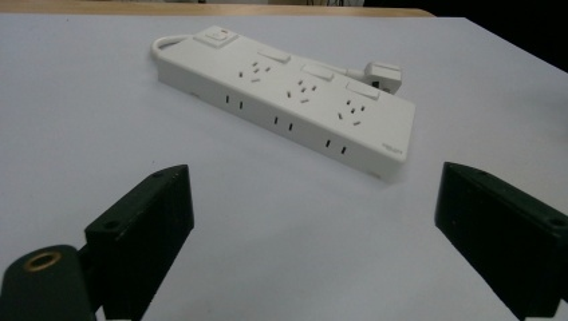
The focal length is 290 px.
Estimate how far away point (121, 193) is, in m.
0.172
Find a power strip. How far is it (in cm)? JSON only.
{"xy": [326, 104], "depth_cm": 23.2}
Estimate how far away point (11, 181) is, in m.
0.165
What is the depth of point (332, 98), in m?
0.241
